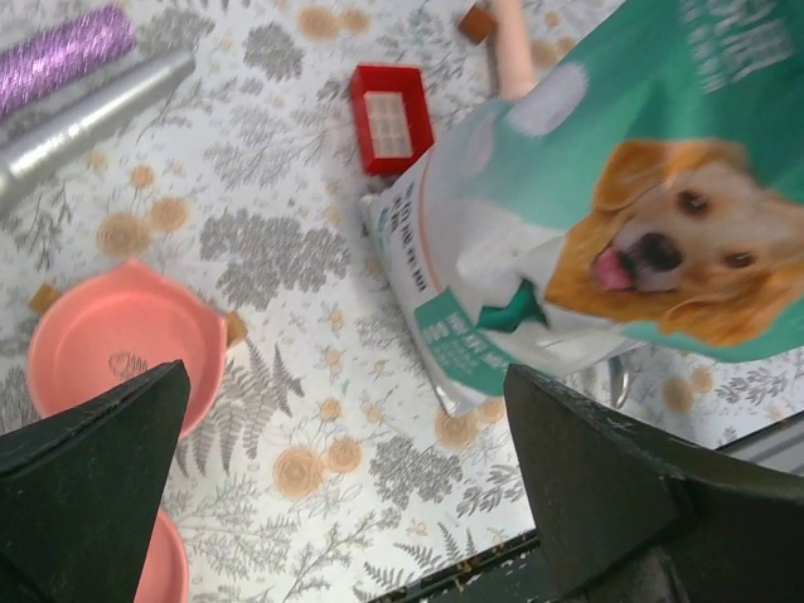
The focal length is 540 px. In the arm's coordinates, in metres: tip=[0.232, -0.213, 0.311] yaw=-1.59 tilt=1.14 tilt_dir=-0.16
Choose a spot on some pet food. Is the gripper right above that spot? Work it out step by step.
Pet food: at (644, 207)
Going straight down, the gripper lands at: (234, 419)
Gap right in the picture ≈ 0.168 m
Gap up in the picture ≈ 0.096 m
Picture right, in the arm's axes = (cos(yaw), sin(yaw)) = (cos(-1.59), sin(-1.59)) = (-0.019, -1.000)
Picture up, in the arm's axes = (-sin(yaw), cos(yaw)) = (1.000, -0.019)
Move = gap right * picture right + gap up * picture up = 0.168 * (-0.019, -1.000) + 0.096 * (1.000, -0.019) = (0.093, -0.170) m
Goal = tip + move = (0.232, -0.213) + (0.093, -0.170) = (0.325, -0.383) m
Distance to move = sqrt(0.093^2 + (-0.170)^2) = 0.194 m
Lined up (within 0.02 m)? 0.194 >= 0.02, so no
